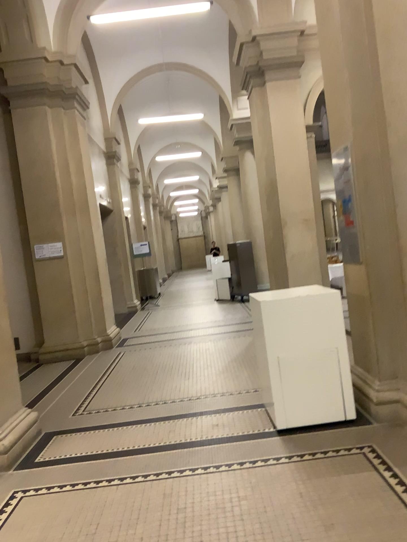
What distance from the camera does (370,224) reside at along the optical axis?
11.0ft

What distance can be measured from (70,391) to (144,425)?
1462 mm

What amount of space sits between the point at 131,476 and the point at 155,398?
1.49 metres

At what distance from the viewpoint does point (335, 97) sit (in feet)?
11.4

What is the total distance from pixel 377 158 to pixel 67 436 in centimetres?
328

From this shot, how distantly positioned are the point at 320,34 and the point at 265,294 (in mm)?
2211

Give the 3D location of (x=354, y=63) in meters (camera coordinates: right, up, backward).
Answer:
(1.09, 1.50, -3.29)

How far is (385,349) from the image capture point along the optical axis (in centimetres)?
334

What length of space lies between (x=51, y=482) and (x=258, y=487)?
139cm

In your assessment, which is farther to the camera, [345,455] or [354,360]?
[354,360]

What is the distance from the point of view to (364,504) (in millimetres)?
2354

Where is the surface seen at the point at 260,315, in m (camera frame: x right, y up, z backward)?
(0.43, -0.35, -3.41)

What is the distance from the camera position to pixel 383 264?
3.31m

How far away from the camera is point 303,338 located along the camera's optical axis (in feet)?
11.0

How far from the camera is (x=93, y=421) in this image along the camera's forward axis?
4031 mm

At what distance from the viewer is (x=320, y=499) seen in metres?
2.44

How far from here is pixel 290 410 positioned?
132 inches

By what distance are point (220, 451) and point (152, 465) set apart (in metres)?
0.48

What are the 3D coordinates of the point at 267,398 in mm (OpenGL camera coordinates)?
(531, -1090, -3818)
